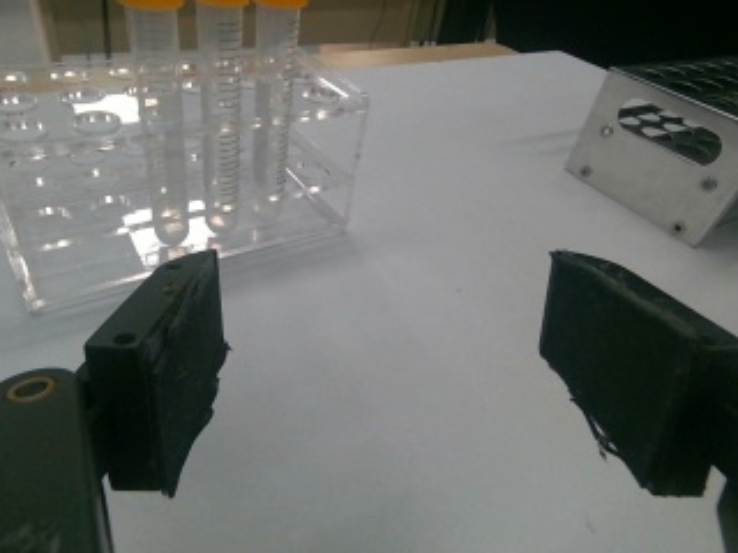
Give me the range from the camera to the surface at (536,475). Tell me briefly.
The surface at (536,475) sits about 0.177 m away.

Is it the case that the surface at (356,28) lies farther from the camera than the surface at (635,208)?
Yes

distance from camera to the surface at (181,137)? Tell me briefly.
Depth: 0.190 m.

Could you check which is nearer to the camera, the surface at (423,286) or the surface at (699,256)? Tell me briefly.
The surface at (423,286) is closer.

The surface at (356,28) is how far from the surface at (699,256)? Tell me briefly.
About 1.634 m apart.

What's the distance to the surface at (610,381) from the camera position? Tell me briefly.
I'd estimate 0.087 m.

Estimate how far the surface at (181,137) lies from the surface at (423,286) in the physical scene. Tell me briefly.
Just about 0.129 m.

